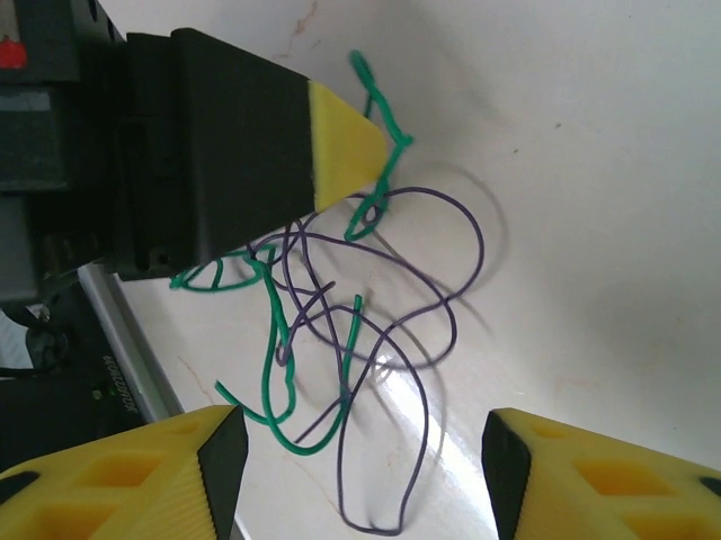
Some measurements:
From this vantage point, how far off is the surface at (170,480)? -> Approximately 62 mm.
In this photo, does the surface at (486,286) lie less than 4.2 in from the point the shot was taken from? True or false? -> false
